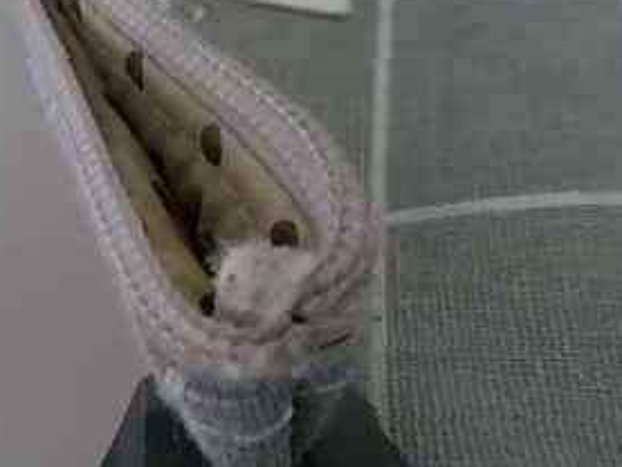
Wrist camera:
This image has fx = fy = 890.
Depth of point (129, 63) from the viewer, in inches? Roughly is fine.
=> It's 4 inches away.
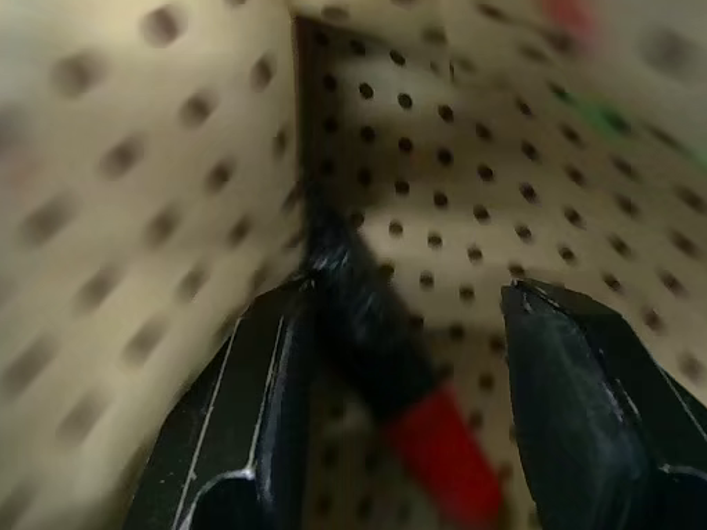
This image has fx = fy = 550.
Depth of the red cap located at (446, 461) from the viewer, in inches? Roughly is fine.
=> It's 5 inches away.
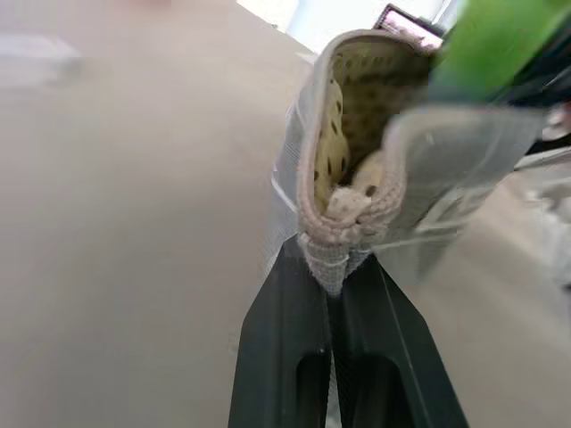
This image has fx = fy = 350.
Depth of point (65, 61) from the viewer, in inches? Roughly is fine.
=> It's 8 inches away.
